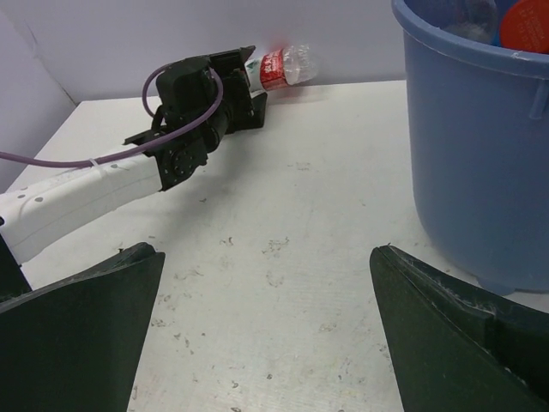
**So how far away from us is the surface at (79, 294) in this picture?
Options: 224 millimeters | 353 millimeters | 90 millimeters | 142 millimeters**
90 millimeters

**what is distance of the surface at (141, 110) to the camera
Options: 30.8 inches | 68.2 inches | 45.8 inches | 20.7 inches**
30.8 inches

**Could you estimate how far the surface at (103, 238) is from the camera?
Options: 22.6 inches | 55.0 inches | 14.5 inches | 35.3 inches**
22.6 inches

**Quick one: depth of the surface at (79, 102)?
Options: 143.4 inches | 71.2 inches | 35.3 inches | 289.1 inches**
35.3 inches

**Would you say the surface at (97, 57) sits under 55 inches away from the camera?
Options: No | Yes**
Yes

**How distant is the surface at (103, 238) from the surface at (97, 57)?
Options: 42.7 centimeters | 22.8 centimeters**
42.7 centimeters

